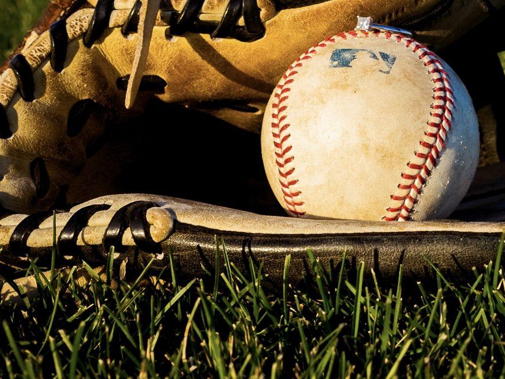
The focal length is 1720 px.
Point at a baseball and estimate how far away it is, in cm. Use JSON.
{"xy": [370, 131], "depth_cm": 59.0}
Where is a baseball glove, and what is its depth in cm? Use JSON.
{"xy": [241, 43], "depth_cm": 61.3}
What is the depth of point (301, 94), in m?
0.60
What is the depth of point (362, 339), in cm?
57.2
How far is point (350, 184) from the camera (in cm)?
59.2
